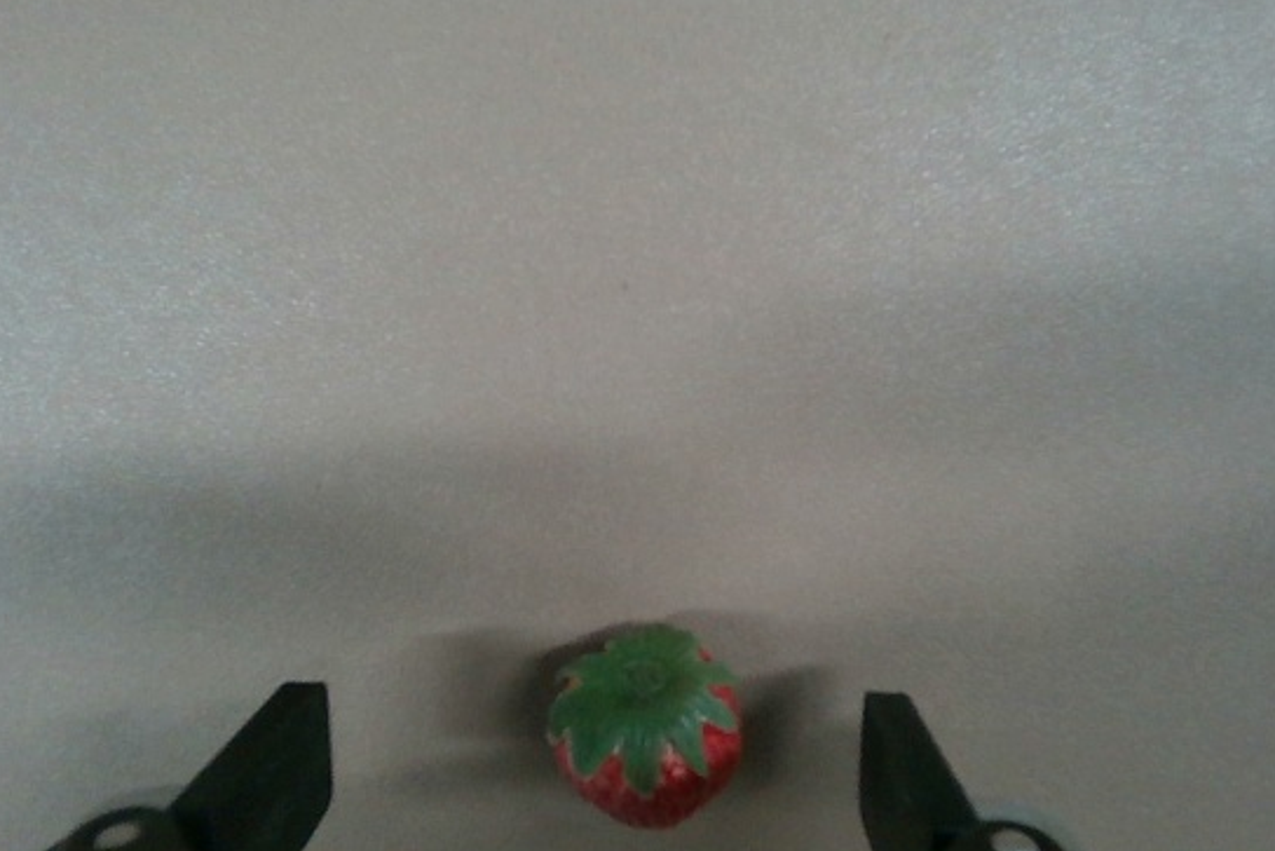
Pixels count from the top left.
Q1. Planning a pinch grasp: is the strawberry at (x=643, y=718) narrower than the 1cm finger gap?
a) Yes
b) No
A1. b) No

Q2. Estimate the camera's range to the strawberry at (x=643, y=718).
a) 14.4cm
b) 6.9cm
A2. a) 14.4cm

